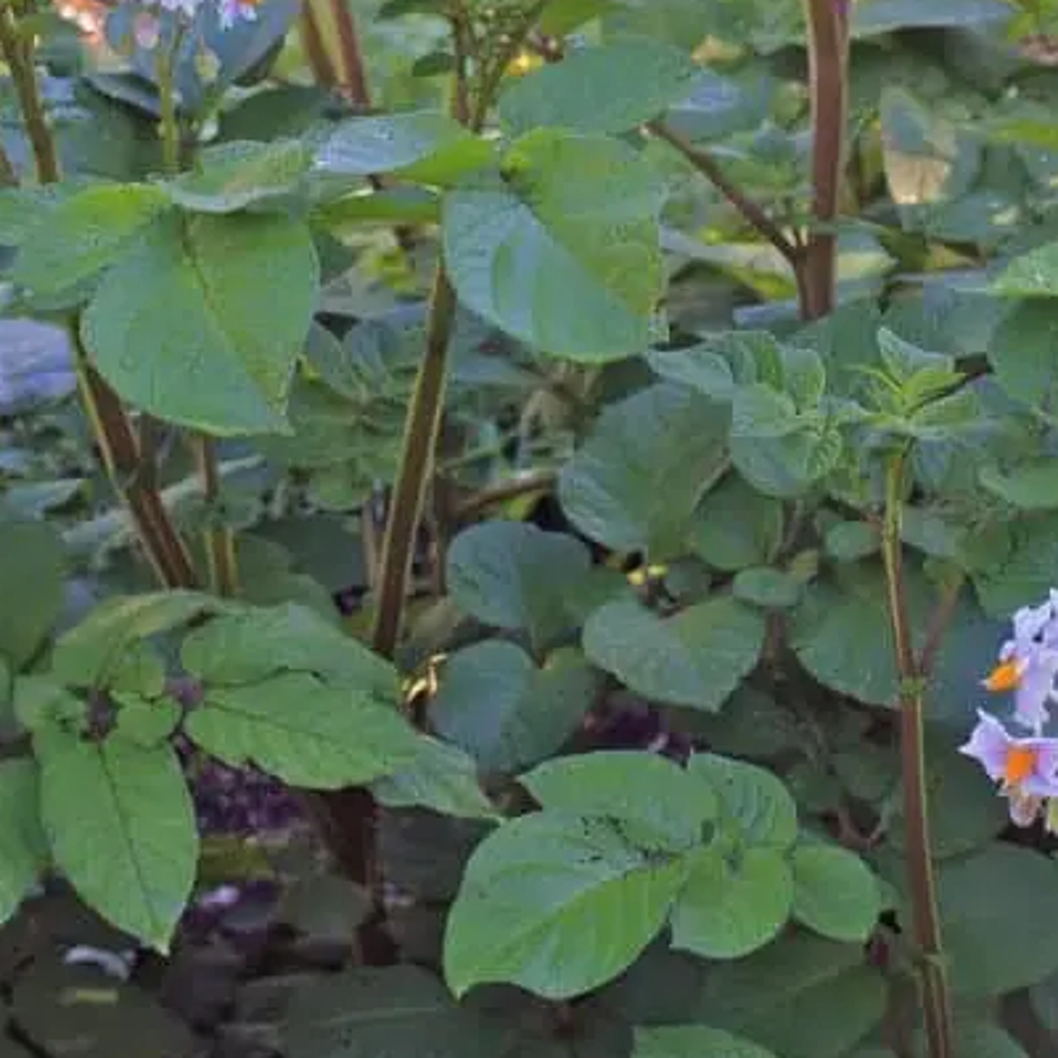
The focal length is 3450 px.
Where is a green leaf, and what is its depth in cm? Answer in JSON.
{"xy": [556, 905], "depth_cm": 107.3}
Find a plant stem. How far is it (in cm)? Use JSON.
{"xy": [919, 837], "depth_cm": 119.2}
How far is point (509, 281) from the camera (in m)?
1.070
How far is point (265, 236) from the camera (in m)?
1.086
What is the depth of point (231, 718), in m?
1.167
